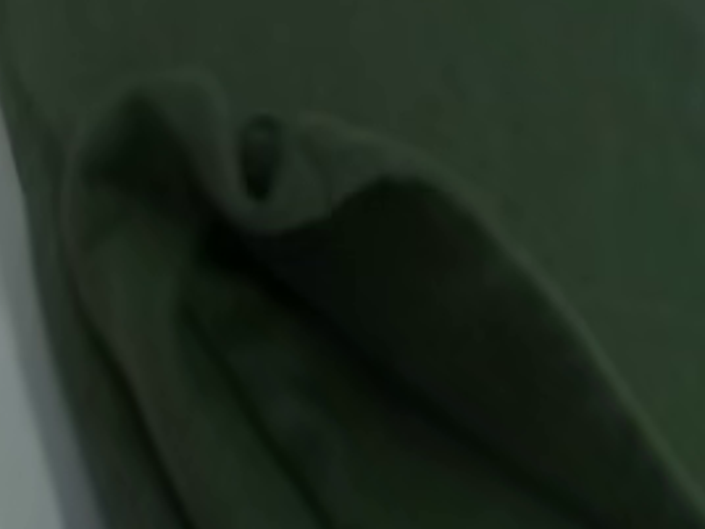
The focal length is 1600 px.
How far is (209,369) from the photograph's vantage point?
0.241 m

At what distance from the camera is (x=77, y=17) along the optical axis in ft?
0.904

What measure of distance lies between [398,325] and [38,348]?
0.212 feet

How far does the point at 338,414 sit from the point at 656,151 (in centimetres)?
14.8

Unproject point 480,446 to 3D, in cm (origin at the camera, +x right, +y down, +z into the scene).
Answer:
(2.1, 3.1, 26.8)

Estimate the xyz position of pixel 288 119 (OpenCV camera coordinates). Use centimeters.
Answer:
(-1.1, -2.6, 28.7)

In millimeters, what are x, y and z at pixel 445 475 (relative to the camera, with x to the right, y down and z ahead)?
(15, 34, 258)

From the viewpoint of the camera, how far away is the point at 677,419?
12.27 inches

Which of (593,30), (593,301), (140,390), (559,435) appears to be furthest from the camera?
(593,30)

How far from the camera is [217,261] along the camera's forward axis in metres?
0.256

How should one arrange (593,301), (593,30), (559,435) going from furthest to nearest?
(593,30) → (593,301) → (559,435)

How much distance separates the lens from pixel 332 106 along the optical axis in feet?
0.997

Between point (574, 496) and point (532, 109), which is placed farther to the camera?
point (532, 109)

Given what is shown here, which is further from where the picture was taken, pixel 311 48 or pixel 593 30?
pixel 593 30

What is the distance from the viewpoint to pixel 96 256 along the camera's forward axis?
0.791 feet

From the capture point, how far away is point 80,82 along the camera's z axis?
0.265 metres

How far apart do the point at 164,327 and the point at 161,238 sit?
0.060ft

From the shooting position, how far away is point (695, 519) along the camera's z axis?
272 millimetres

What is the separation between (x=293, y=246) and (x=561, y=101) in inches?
4.49

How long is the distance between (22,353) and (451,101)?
0.432 ft

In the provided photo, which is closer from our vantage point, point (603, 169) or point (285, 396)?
point (285, 396)

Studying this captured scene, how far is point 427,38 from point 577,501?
114mm

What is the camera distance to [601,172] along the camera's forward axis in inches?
13.76
